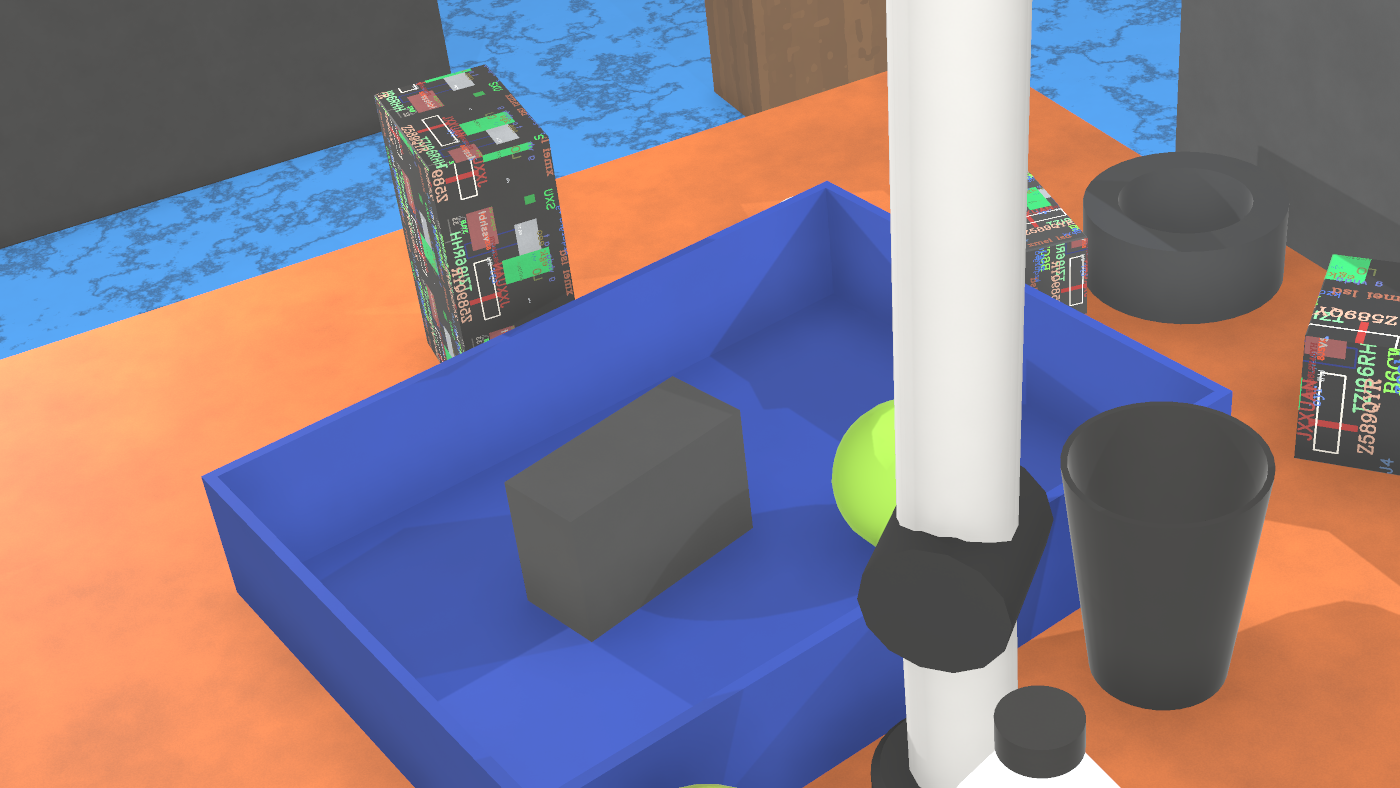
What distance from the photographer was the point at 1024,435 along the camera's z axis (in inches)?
40.95

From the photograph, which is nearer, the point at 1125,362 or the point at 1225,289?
the point at 1125,362

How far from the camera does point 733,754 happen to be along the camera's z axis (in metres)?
0.815

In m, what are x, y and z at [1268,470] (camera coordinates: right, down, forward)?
(0.237, 0.032, 0.819)

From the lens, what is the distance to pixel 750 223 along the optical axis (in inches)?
43.63

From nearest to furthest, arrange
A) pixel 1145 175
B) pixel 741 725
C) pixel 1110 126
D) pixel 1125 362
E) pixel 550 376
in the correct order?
1. pixel 741 725
2. pixel 1125 362
3. pixel 550 376
4. pixel 1145 175
5. pixel 1110 126

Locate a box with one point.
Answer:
[474, 207]

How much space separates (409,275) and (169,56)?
196.4 centimetres

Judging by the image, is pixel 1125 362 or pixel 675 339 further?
pixel 675 339

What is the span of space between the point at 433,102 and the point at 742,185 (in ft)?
0.950

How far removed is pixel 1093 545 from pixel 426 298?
0.462 meters

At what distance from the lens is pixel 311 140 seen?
3.226m

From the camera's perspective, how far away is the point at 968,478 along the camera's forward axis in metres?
0.696

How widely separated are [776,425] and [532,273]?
0.156m

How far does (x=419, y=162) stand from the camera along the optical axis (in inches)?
40.19

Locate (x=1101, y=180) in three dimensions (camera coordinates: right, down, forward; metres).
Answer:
(0.238, -0.126, 1.161)

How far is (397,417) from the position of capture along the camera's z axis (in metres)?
1.012

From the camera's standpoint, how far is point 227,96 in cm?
312.4
